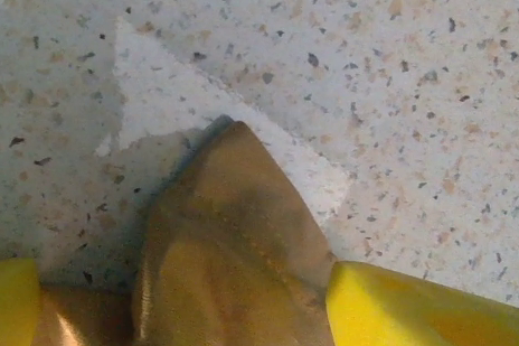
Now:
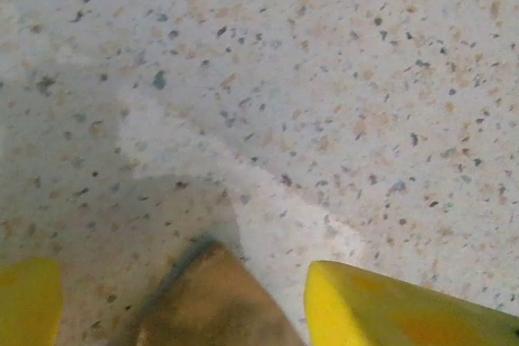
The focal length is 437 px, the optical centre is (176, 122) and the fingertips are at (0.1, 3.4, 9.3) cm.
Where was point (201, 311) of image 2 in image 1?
[218, 194]
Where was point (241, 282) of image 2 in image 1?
[262, 166]
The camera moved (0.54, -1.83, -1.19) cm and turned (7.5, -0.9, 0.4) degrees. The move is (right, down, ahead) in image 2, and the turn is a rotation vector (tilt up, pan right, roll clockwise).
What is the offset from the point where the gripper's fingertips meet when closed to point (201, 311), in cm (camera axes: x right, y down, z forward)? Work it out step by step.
In image 1: (218, 194)
Lens distortion: small
Without the rotation = (218, 194) rotated by (-7.5, 0.9, -0.4) degrees = (227, 254)
Shift in y = 254 - 311 = -57 px
Pixels from centre = 254 - 122 = 132 px
Depth = (focal length * move down - pixels from centre * move ahead) / shift = (437 * (-1.83) - 132 * (-1.19)) / (-57) = (-799.71 - (-157.08)) / (-57) = -642.63 / (-57) = 11.3 cm
Right of the camera = (x - centre x) * depth / focal length = (201 - 176) * 11.3 / 437 = 0.6 cm
Down from the camera = (y - centre y) * depth / focal length = (311 - 122) * 11.3 / 437 = 4.9 cm
From the fingertips = (right, down, depth) - fingertips = (0.6, 4.9, 11.3) - (0.1, 3.4, 9.3) = (0.5, 1.5, 2.0) cm
Would the fingertips close on that exact spot? no
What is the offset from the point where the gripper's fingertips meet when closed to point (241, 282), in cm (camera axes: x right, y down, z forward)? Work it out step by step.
In image 1: (262, 166)
Lens distortion: small
Without the rotation = (262, 166) rotated by (-7.5, 0.9, -0.4) degrees = (272, 224)
Shift in y = 224 - 282 = -58 px
Pixels from centre = 224 - 122 = 102 px
Depth = (focal length * move down - pixels from centre * move ahead) / shift = (437 * (-1.83) - 102 * (-1.19)) / (-58) = (-799.71 - (-121.38)) / (-58) = -678.33 / (-58) = 11.7 cm
Right of the camera = (x - centre x) * depth / focal length = (241 - 176) * 11.7 / 437 = 1.7 cm
Down from the camera = (y - centre y) * depth / focal length = (282 - 122) * 11.7 / 437 = 4.3 cm
From the fingertips = (right, down, depth) - fingertips = (1.7, 4.3, 11.7) - (0.1, 3.4, 9.3) = (1.6, 0.9, 2.4) cm
Would the fingertips close on that exact spot? no
